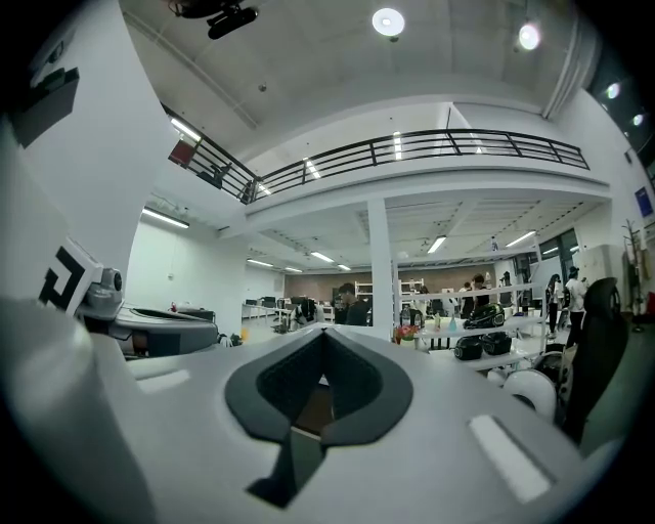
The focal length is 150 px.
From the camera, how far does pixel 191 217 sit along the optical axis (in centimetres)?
264.2

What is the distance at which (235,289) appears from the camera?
3718mm

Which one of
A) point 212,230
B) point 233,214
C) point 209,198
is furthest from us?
point 212,230

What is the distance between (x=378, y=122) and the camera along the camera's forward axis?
3.545m

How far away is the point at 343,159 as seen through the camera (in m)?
2.401

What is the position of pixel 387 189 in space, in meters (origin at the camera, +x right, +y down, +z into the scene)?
(0.748, -0.838, 1.734)

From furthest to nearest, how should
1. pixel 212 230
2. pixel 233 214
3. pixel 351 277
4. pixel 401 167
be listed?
pixel 351 277 → pixel 212 230 → pixel 233 214 → pixel 401 167

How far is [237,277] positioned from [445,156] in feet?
16.538

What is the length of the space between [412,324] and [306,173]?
2.843m

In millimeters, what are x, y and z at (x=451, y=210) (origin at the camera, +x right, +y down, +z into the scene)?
(2214, -845, 2228)

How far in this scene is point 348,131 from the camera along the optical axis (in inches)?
156.81

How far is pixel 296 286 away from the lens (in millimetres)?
5537

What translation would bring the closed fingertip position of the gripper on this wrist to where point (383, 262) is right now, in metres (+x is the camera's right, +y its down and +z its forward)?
(0.618, -0.007, 1.495)

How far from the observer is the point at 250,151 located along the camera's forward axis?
3.461 m

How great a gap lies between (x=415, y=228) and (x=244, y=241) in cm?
437.7

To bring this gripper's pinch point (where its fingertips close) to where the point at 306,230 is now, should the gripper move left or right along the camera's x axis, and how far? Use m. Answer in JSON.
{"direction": "left", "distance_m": 0.440}

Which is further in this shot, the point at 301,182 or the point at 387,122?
the point at 387,122

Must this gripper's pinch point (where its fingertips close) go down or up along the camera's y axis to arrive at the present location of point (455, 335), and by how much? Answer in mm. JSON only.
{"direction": "down", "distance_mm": 740}

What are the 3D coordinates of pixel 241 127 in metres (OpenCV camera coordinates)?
(-2.097, -3.223, 2.841)

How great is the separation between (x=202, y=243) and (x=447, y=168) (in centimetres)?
461.4

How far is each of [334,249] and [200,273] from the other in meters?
3.665

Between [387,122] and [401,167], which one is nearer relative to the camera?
[401,167]

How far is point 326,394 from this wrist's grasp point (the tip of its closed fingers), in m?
0.663

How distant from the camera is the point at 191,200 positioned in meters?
1.913

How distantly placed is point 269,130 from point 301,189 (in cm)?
244.7

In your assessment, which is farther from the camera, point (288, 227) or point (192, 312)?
point (288, 227)

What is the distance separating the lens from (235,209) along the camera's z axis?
2568 millimetres
